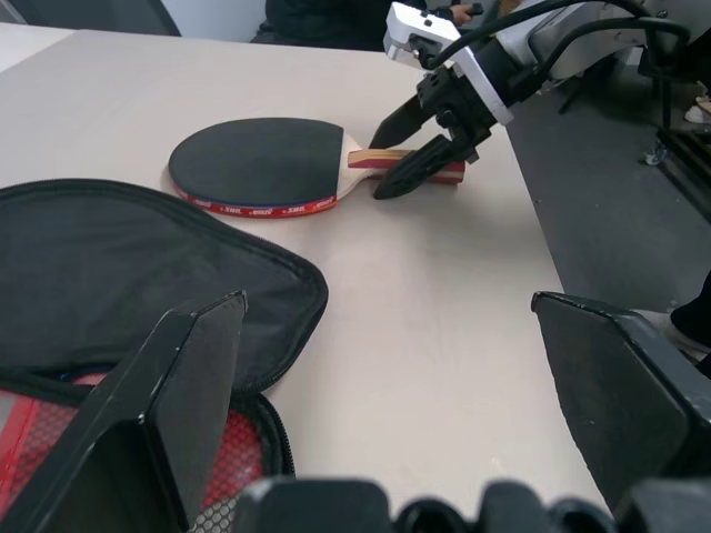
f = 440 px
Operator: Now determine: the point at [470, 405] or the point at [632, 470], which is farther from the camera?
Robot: point at [470, 405]
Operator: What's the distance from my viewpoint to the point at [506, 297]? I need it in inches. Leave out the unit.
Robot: 11.2
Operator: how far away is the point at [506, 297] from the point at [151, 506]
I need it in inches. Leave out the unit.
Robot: 10.1
